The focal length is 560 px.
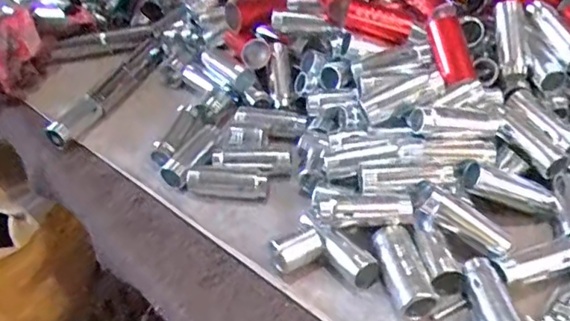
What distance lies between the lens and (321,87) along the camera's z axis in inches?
21.25

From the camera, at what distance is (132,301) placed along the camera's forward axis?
31.29 inches

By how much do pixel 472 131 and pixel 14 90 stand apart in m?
0.493

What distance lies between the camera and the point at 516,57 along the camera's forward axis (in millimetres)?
491

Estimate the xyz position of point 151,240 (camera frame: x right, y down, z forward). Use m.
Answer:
(-0.111, 0.066, 0.462)

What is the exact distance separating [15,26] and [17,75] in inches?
2.02

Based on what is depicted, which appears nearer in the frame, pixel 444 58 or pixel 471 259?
pixel 471 259

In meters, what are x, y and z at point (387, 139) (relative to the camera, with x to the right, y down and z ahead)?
(0.084, -0.018, 0.461)

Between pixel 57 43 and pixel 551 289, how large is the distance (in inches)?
23.33

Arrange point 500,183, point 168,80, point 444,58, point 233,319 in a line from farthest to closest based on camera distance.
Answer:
point 168,80
point 444,58
point 500,183
point 233,319

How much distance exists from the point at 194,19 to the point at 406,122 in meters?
0.304

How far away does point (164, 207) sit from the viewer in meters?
0.478

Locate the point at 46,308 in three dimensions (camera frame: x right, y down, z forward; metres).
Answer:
(-0.271, 0.168, 0.637)

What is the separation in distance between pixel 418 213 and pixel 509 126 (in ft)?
0.378

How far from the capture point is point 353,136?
0.470 meters

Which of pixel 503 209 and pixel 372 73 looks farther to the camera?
pixel 372 73

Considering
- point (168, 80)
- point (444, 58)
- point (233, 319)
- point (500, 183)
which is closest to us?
point (233, 319)

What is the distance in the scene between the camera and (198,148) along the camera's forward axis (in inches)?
20.18

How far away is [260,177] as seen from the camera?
0.475m

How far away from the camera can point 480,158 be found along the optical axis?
0.443 metres

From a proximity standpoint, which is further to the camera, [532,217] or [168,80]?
[168,80]

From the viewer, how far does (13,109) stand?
0.648 m

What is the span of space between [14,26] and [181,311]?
0.381 metres
